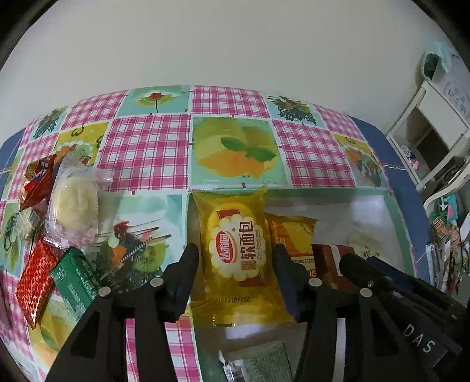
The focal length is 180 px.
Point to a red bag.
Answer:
(37, 182)

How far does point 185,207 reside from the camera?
17.8 cm

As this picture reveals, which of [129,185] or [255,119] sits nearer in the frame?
[129,185]

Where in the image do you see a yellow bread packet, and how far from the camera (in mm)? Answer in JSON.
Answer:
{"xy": [233, 223], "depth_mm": 114}

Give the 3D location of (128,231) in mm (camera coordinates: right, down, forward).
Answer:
(-105, 30, 156)

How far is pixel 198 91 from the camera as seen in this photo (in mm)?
260

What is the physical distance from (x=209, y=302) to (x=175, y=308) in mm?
35

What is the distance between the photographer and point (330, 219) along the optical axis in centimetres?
19.6

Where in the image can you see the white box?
(397, 223)

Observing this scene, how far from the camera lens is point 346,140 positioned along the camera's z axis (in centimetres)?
28.8

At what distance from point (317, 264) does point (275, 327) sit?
0.070 meters

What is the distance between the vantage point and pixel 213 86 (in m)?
0.274

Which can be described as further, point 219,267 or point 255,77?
point 255,77

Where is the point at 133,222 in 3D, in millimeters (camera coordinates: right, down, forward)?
(-102, 20, 161)

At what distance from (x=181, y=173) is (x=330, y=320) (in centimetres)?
18.7

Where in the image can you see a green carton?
(76,279)

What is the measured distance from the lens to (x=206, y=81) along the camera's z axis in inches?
10.63

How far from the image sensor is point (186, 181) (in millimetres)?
190

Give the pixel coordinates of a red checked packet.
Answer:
(35, 282)

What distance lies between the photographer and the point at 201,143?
21.4cm

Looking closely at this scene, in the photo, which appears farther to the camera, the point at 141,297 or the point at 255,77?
the point at 255,77

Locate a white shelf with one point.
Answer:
(435, 123)

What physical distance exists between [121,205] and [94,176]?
4.4cm
